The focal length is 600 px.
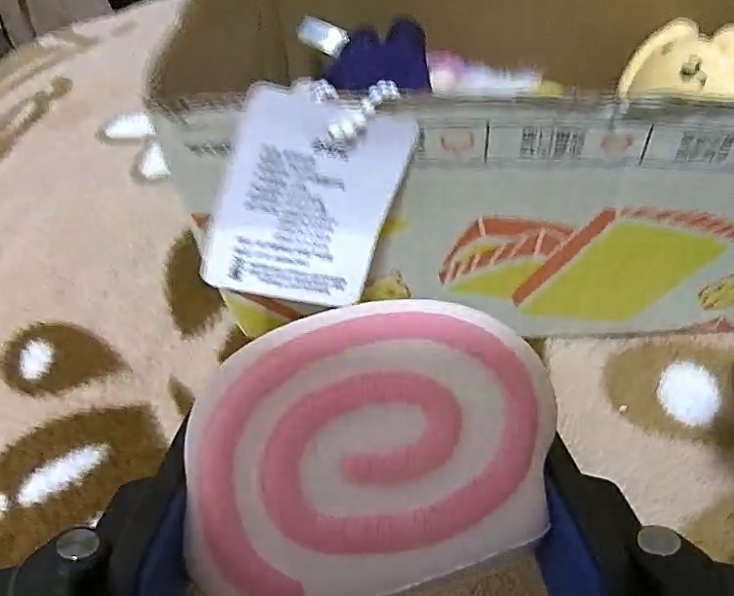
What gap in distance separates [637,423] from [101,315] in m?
0.207

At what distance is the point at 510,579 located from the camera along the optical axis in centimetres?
16.6

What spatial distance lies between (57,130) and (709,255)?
348 millimetres

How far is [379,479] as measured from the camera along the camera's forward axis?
0.308ft

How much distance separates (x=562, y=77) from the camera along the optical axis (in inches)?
10.55

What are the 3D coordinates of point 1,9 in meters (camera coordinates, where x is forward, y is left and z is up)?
(0.810, 0.635, 0.491)

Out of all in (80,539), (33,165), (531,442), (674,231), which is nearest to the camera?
(80,539)

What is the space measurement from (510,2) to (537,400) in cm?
20.7

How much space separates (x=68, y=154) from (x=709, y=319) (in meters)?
0.326

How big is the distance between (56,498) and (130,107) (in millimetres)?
231

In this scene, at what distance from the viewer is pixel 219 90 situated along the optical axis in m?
0.169

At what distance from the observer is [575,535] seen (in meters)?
0.079

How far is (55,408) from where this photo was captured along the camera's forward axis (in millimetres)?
206

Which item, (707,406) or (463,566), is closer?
(463,566)

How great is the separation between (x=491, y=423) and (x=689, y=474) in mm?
125

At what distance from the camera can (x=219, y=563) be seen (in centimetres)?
8.7

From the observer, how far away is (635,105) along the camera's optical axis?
121mm

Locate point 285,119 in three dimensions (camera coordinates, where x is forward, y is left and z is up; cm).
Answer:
(12.2, 1.7, 3.8)

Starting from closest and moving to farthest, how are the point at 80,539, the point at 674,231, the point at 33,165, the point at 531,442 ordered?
the point at 80,539
the point at 531,442
the point at 674,231
the point at 33,165

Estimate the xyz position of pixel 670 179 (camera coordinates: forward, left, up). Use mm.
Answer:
(140, -79, 30)

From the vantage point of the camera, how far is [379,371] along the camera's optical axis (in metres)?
0.102

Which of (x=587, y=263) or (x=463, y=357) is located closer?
(x=463, y=357)

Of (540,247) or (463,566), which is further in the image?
(540,247)
